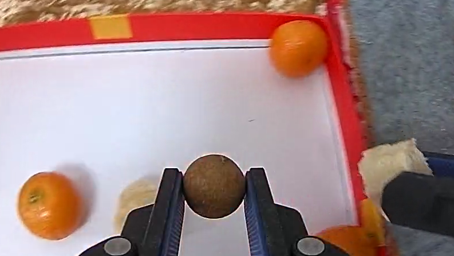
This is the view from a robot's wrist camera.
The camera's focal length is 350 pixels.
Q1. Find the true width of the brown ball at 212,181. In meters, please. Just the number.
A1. 0.020

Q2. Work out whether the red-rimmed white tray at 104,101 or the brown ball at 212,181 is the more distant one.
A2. red-rimmed white tray

